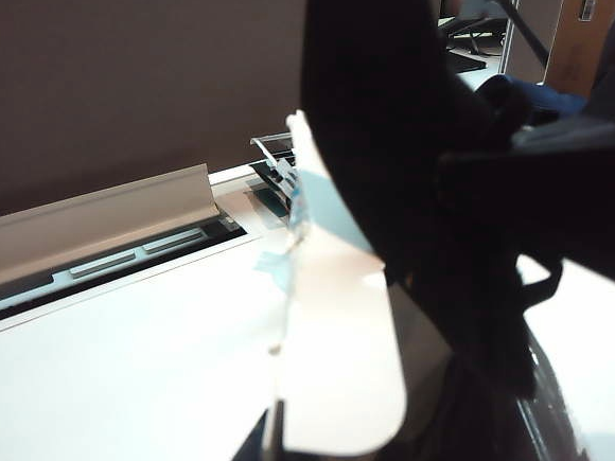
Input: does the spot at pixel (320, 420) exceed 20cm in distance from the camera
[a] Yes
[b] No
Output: b
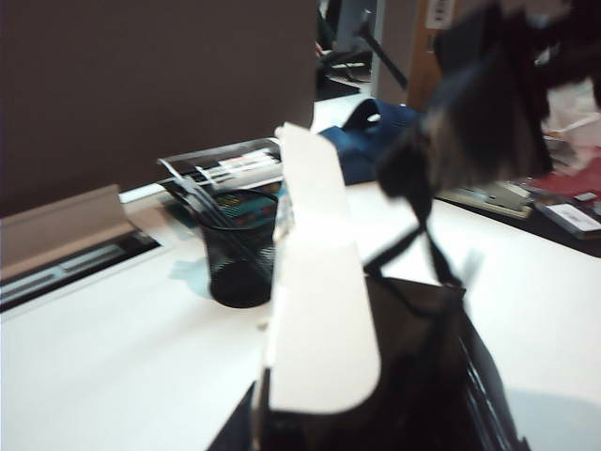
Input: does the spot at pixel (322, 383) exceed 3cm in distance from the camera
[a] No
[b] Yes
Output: b
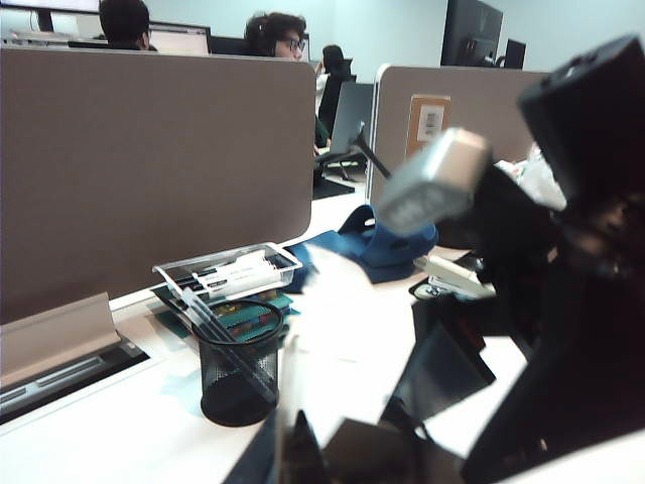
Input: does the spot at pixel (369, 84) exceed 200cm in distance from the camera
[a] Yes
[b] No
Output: b
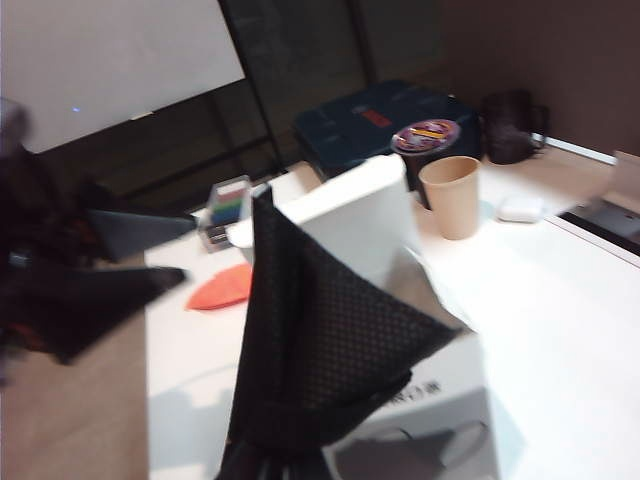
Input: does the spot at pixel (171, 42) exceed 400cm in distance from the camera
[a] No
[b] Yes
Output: a
